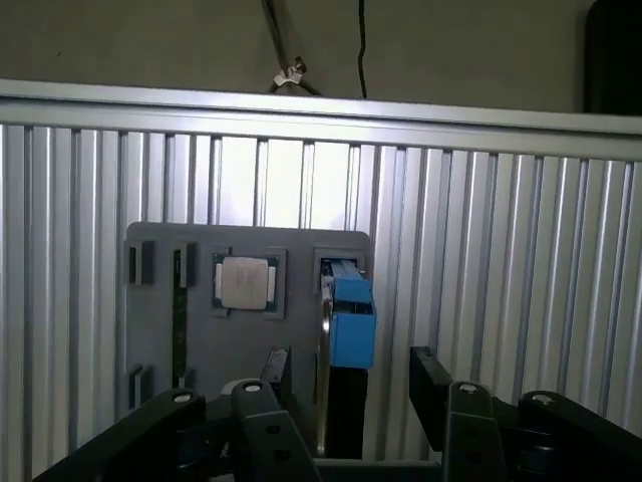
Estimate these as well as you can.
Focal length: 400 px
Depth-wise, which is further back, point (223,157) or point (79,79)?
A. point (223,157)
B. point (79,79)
B.
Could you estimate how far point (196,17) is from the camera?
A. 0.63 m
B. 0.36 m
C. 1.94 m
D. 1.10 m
D.
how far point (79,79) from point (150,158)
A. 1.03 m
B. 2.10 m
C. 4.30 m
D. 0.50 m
A.
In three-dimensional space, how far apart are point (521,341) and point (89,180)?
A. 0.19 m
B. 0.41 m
B.
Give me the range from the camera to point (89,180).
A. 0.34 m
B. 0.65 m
A.
